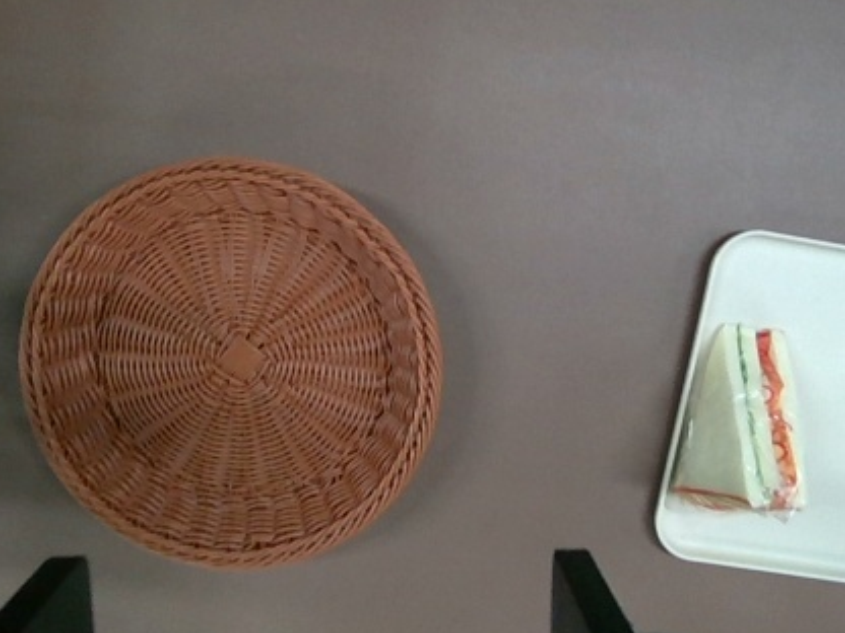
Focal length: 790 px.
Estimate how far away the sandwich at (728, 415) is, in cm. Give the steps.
Physical size ≈ 7.7 cm
Opposite edges: (687, 413), (793, 420)
Size in pixels = √((793 − 687)² + (420 − 413)²) = 106 px
Depth = focal length × physical size / size in pixels = 790 × 7.7 / 106 = 57.4 cm
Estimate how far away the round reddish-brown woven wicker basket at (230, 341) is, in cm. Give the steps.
Physical size ≈ 28.8 cm
Opposite edges: (21, 363), (439, 363)
Size in pixels = 439 − 21 = 418 px
Depth = focal length × physical size / size in pixels = 790 × 28.8 / 418 = 54.4 cm
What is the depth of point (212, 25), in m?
0.568
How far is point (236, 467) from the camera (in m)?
0.600
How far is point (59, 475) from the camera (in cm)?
55.3
